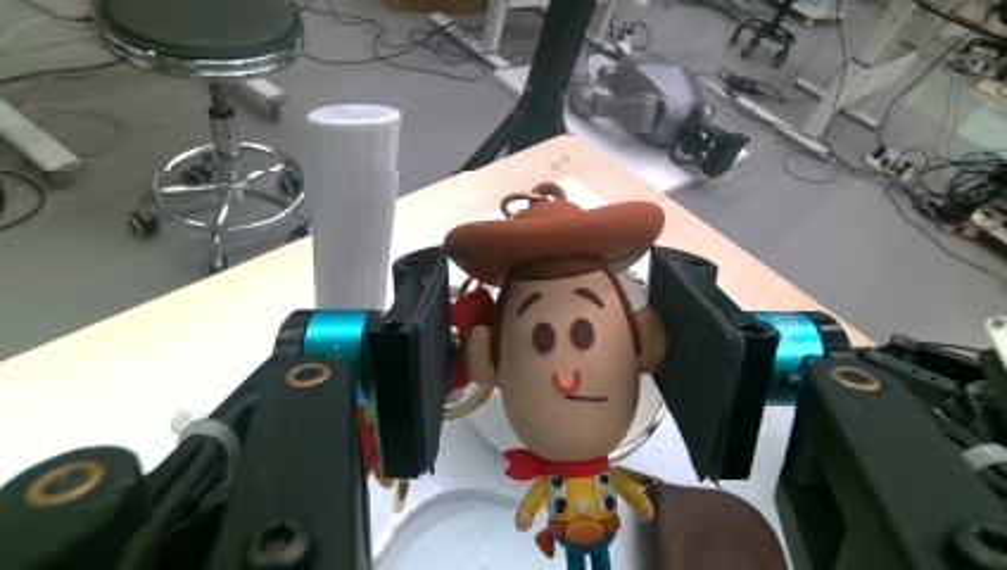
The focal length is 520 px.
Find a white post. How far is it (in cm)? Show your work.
Location: (355, 200)
Endpoints: (312, 206), (395, 206)
Span in pixels = 395 − 312 = 83 px
True span ≈ 2.0 cm
Distance = focal length × true span / span in pixels = 520 × 2.0 / 83 = 12.5 cm
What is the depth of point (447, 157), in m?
1.663
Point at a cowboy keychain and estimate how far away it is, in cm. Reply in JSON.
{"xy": [566, 357], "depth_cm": 9.5}
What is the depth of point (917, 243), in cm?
212.0
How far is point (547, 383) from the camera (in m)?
0.095
